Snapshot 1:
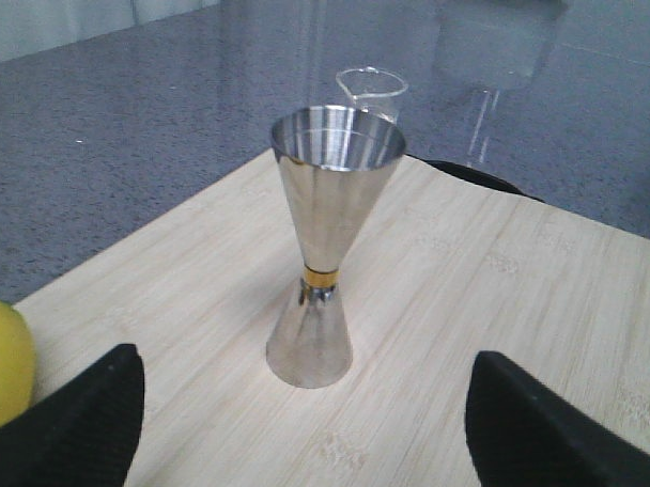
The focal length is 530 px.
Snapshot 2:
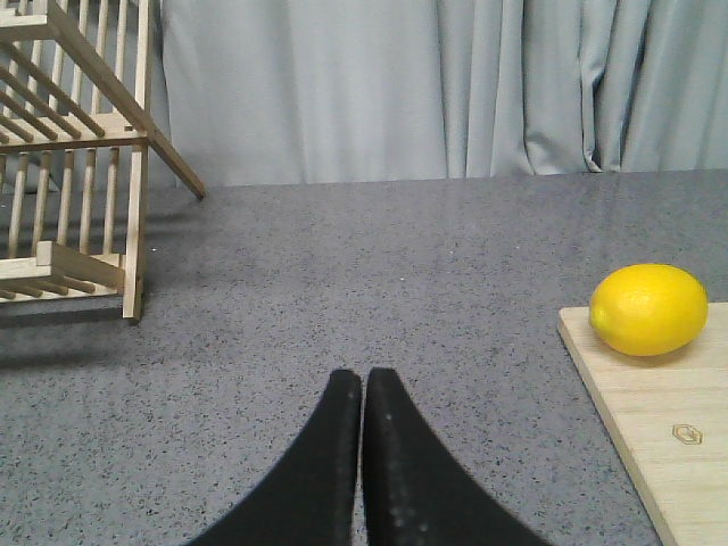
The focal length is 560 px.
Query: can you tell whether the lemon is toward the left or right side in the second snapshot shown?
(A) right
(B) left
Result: A
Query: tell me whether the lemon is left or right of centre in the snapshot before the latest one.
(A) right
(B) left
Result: B
